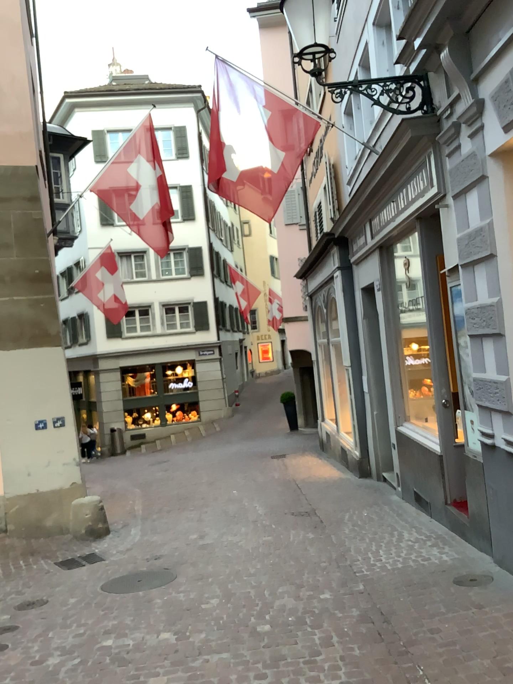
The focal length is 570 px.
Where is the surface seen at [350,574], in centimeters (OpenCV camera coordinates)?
(77, 194, 464)

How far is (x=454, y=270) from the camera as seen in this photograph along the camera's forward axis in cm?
449

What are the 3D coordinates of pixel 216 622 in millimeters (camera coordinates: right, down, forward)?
(-267, 1976, 3941)

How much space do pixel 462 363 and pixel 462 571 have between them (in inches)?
63.4

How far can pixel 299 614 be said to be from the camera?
3.95m

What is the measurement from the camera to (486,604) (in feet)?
12.4

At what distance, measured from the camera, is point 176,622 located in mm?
4016

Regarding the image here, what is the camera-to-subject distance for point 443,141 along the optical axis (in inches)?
178

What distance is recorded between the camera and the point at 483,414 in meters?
4.43

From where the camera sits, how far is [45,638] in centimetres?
398

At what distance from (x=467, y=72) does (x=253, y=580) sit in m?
4.19

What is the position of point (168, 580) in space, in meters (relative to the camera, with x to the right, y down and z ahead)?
(-0.75, 2.11, 4.94)

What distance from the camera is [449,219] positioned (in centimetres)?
453

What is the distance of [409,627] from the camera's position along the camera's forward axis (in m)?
3.58
